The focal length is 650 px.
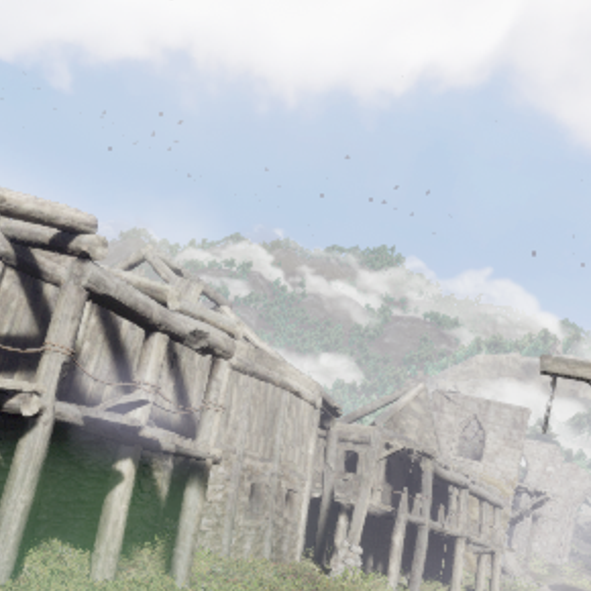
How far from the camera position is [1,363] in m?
10.8

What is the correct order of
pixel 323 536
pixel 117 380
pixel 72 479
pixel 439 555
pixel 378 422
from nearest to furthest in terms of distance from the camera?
pixel 72 479
pixel 117 380
pixel 323 536
pixel 378 422
pixel 439 555

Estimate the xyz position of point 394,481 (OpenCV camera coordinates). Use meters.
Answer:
(3.99, 8.23, 30.01)

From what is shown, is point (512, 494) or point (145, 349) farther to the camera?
point (512, 494)

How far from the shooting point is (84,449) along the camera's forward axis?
1282cm

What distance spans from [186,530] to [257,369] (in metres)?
7.23

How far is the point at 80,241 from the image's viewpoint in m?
9.97

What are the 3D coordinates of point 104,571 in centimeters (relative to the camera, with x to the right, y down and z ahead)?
(-313, 452, 1013)

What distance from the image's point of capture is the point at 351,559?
20382 millimetres

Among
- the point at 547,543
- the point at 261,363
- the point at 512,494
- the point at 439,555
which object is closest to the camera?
the point at 261,363

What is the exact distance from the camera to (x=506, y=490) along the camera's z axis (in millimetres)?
45706

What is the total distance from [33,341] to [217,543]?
28.2 feet

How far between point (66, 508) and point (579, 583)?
5355cm

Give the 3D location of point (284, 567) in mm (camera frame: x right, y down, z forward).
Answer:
(-456, 7660, 18484)

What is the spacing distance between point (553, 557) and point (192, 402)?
59371 mm

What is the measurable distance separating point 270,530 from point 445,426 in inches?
1195

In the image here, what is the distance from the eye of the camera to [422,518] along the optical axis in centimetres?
2537

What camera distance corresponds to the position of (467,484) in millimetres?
30971

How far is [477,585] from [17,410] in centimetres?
3028

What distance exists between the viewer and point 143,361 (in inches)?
447

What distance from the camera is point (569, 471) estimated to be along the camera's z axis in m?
67.7

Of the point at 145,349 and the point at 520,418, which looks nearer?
the point at 145,349

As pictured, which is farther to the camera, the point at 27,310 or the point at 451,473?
the point at 451,473
